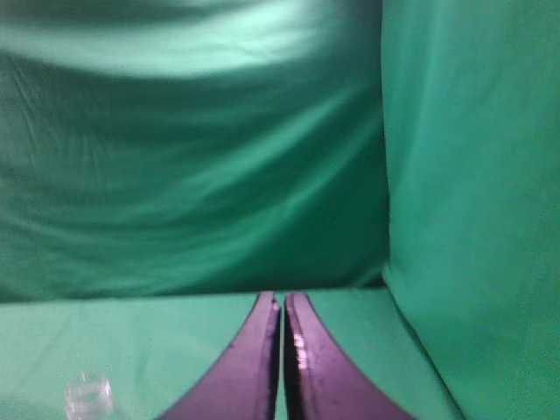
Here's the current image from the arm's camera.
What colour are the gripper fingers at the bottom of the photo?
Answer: They are dark, a blackish purple.
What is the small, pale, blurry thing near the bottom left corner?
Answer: It is a small whitish or clear object, too blurry to identify for certain.
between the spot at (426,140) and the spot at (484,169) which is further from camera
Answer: spot at (426,140)
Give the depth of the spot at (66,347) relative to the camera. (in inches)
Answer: 18.7
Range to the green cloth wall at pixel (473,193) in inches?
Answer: 13.3
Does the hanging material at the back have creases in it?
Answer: Yes, it has visible creases.
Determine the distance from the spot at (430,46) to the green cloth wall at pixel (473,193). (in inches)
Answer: 5.0
